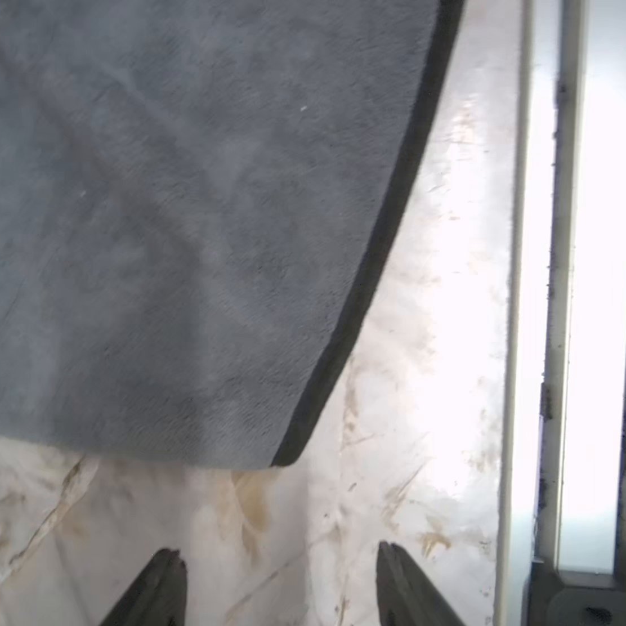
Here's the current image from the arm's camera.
Q: What left-right and up-down translation of the end effector aligns it with the metal rail @ 597,291, leaving depth alone? I need it in cm. Format: JSON Use signs: + is right and up.
A: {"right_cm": 11.7, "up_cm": 4.2}
Q: Where along the depth axis is the metal rail @ 597,291, counting from the camera? I need it in cm. Format: JSON
A: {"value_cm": 14.1}
